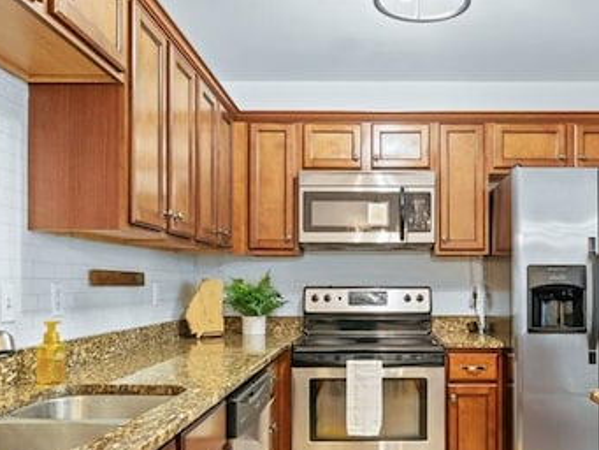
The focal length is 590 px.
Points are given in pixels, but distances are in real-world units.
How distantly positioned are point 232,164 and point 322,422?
1.54 meters

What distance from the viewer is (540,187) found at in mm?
2773

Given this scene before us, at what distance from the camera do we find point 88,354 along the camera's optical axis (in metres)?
2.35

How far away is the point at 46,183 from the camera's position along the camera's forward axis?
204 centimetres

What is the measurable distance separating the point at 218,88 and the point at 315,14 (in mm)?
657

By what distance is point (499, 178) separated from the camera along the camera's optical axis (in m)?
3.42

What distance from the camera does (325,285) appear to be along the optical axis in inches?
145

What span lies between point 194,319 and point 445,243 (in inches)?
58.4

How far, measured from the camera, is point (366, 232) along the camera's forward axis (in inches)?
130

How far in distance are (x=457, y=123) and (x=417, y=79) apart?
1.33ft

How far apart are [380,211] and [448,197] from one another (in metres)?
0.42

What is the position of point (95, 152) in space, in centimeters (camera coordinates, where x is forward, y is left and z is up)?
(199, 63, 22)

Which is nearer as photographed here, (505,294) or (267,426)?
(267,426)

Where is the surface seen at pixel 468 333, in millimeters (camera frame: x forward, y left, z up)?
(3422, -1022, -653)

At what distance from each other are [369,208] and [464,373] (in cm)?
106

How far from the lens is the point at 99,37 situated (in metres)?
1.81

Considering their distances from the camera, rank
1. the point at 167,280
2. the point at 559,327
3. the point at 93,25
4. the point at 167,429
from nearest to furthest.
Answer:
the point at 167,429
the point at 93,25
the point at 559,327
the point at 167,280

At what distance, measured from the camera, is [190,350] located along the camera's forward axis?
2.79 metres

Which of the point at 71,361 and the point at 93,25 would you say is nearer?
the point at 93,25

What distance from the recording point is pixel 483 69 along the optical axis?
11.1 ft

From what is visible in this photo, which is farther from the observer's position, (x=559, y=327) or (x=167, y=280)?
(x=167, y=280)

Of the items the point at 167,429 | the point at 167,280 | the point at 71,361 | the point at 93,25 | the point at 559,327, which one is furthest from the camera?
the point at 167,280

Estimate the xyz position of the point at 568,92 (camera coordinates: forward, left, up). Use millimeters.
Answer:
(3575, -1683, 829)
